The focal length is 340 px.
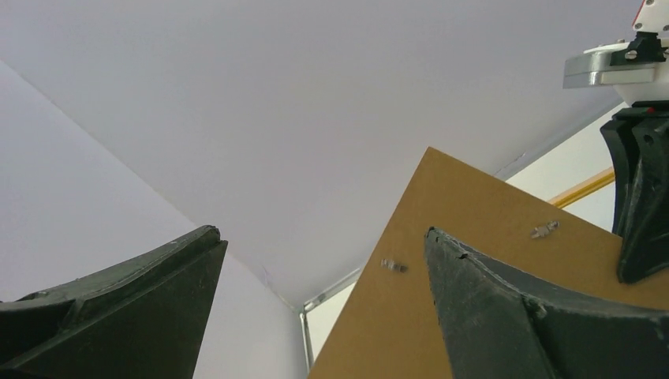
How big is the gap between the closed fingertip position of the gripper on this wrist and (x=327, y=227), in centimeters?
69.0

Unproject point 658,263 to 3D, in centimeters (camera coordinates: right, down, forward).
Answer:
(24.1, 5.1, 25.0)

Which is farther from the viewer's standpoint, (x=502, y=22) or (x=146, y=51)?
(x=502, y=22)

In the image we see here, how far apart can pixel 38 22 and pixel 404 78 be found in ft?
2.069

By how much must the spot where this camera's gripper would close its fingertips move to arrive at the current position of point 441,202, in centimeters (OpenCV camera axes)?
(9.0, -1.0, 11.6)

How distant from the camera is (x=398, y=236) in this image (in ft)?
0.892

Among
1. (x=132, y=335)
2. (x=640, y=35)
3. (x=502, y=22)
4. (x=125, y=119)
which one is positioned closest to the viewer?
(x=132, y=335)

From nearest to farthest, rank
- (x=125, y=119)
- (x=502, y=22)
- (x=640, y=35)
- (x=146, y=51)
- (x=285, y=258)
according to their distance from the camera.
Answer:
1. (x=640, y=35)
2. (x=146, y=51)
3. (x=125, y=119)
4. (x=502, y=22)
5. (x=285, y=258)

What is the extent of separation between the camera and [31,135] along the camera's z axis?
51.5cm

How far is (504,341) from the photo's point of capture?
0.077 m

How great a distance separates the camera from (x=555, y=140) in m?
0.822

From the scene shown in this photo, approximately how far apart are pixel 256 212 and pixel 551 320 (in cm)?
74.3

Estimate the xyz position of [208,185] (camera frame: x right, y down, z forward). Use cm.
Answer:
(-26.1, -1.8, 71.7)

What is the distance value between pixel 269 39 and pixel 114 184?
38.0 cm

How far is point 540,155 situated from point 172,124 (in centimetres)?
82.6

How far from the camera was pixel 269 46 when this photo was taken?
2.015ft

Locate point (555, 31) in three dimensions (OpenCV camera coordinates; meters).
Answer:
(0.467, -0.339, 0.706)

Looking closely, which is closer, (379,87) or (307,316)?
(379,87)

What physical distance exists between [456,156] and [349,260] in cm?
37.4

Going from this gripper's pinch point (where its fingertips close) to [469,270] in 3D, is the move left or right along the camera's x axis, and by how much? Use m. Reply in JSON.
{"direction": "right", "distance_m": 0.044}

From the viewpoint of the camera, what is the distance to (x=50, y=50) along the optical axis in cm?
55.1

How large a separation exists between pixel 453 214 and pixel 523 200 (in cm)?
5.3

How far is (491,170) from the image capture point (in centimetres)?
84.8

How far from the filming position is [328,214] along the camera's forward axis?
81.7 cm

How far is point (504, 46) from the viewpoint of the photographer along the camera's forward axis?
0.700 meters

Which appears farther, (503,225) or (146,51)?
(146,51)

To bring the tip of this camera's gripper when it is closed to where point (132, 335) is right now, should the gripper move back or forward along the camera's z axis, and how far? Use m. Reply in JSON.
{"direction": "back", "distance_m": 0.066}
